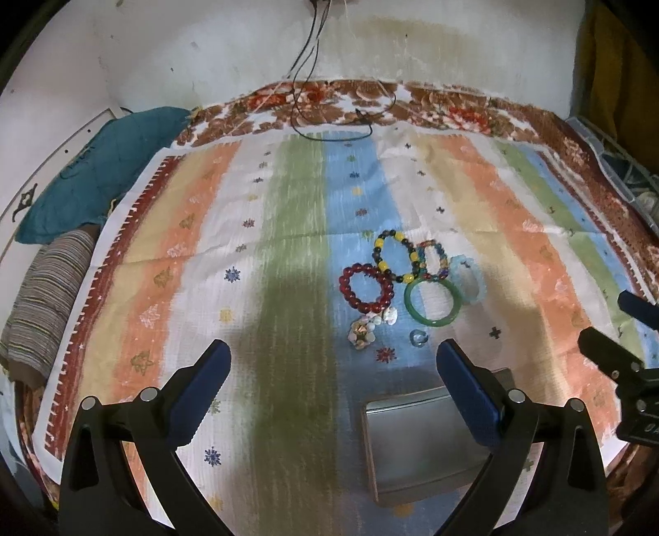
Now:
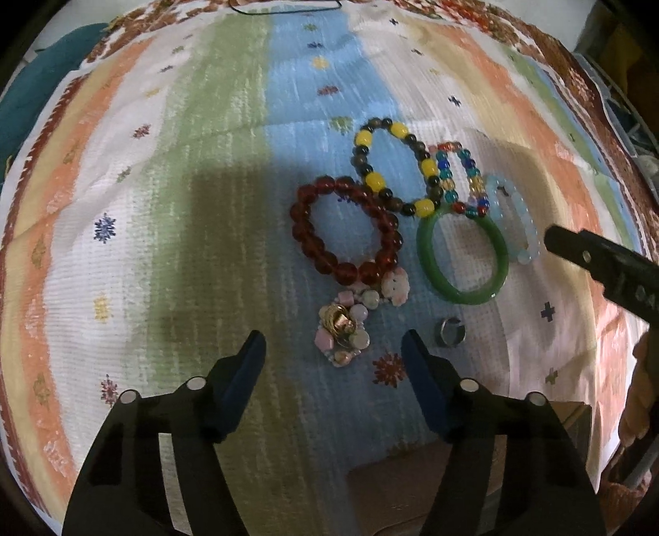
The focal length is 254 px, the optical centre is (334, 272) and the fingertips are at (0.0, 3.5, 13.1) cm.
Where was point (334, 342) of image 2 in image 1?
[357, 338]
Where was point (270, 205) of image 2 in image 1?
[330, 275]
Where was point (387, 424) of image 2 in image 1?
[382, 384]
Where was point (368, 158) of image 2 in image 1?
[380, 254]
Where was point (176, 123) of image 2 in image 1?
[273, 223]
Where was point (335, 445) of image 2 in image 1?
[352, 391]
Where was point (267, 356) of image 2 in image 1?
[323, 342]
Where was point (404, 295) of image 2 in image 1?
[394, 319]
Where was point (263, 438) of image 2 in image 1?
[314, 382]
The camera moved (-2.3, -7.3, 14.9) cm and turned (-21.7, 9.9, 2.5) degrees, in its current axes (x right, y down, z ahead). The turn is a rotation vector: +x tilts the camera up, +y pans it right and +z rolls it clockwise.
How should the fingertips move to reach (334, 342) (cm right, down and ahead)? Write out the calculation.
In image 1: (357, 338)
Lens distortion: small
With the camera's turn undone = (357, 338) rotated by (21.7, -9.9, -2.5) degrees = (313, 240)
Shift in y = 240 - 342 = -102 px
Pixels from centre = 240 - 272 = -32 px
Depth = (focal length × move down - pixels from centre × move ahead) / shift = (254 × (-7.3) - (-32) × 14.9) / (-102) = (-1854.2 - (-476.8)) / (-102) = -1377.4 / (-102) = 13.5 cm
Right of the camera = (x - centre x) × depth / focal length = (334 - 334) × 13.5 / 254 = 0.0 cm
Down from the camera = (y - centre y) × depth / focal length = (342 - 272) × 13.5 / 254 = 3.7 cm
From the fingertips = (right, down, depth) - fingertips = (0.0, 3.7, 13.5) - (0.0, 3.5, 13.1) = (0.0, 0.2, 0.4) cm
Would the fingertips close on that exact spot? yes
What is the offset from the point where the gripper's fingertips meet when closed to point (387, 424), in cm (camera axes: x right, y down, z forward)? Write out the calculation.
In image 1: (382, 384)
Lens distortion: large, but it has little effect on this depth
With the camera's turn undone = (382, 384) rotated by (21.7, -9.9, -2.5) degrees = (337, 279)
Shift in y = 279 - 424 = -145 px
Pixels from centre = 279 - 272 = 7 px
Depth = (focal length × move down - pixels from centre × move ahead) / shift = (254 × (-7.3) - 7 × 14.9) / (-145) = (-1854.2 - 104.3) / (-145) = -1958.5 / (-145) = 13.5 cm
Right of the camera ≈ 3.3 cm
Down from the camera ≈ 9.5 cm
From the fingertips = (right, down, depth) - fingertips = (3.3, 9.5, 13.5) - (0.0, 3.5, 13.1) = (3.3, 6.0, 0.4) cm
Would the fingertips close on that exact spot? no
